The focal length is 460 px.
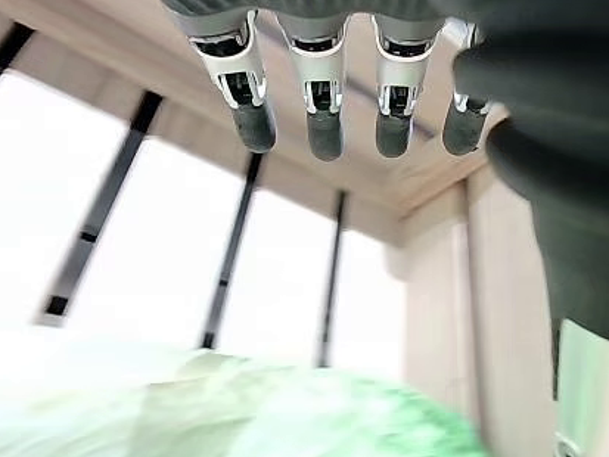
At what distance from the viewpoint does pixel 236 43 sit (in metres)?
0.141

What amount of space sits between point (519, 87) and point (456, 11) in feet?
0.045

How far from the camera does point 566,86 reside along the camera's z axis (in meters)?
0.047

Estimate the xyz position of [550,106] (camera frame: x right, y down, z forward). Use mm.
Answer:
(28, -14, 50)

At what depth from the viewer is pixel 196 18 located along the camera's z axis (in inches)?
4.45

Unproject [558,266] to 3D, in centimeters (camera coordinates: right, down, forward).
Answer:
(3.5, 0.5, 6.0)

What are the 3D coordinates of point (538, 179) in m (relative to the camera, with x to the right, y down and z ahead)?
(0.029, -0.006, 0.055)

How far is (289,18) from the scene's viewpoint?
13.4 cm

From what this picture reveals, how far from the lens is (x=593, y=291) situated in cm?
5.6

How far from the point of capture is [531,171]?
5.6cm

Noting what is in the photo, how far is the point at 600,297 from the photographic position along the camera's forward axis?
56mm

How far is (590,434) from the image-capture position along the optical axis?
0.067 meters

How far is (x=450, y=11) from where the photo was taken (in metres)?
0.060
